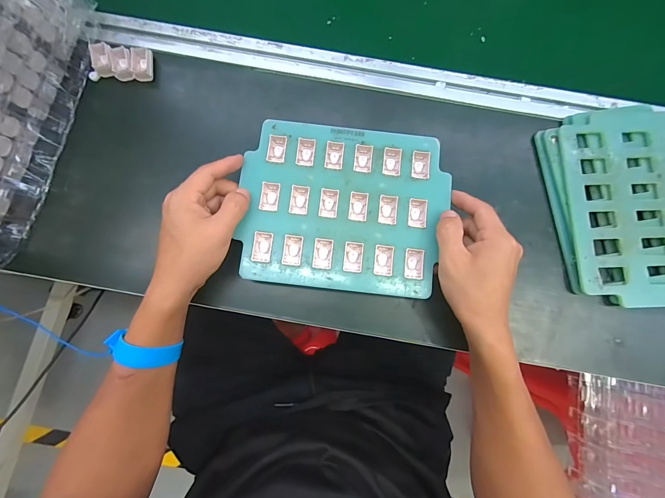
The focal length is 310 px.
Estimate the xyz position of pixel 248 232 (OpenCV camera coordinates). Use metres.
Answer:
(-0.087, -0.017, 0.319)

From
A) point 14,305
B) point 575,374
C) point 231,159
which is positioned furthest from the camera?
point 14,305

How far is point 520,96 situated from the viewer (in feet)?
1.270

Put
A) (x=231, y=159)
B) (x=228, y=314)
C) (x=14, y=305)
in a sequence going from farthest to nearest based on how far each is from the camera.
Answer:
(x=14, y=305)
(x=228, y=314)
(x=231, y=159)

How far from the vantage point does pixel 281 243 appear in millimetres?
321

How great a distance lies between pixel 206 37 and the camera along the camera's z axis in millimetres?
390

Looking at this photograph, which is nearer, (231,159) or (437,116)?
(231,159)

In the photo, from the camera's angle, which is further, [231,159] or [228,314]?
[228,314]

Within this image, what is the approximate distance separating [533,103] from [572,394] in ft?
1.724

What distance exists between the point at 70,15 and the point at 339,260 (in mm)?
419

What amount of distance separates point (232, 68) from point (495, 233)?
1.188 feet

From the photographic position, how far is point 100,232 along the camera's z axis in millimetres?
377

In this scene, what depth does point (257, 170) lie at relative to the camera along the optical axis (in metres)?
0.329

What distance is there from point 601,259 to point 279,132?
39.3cm

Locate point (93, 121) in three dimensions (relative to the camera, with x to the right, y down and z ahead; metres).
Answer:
(-0.289, -0.155, 0.370)

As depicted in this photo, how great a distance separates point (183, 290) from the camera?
11.33 inches

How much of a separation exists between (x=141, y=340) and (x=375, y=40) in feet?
3.680

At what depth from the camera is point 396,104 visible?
386mm

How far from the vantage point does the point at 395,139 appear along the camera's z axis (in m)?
0.341

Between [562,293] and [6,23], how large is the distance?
643 mm

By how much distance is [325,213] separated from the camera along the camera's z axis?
1.107 ft

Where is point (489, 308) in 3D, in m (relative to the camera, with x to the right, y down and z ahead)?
(0.142, 0.054, 0.275)
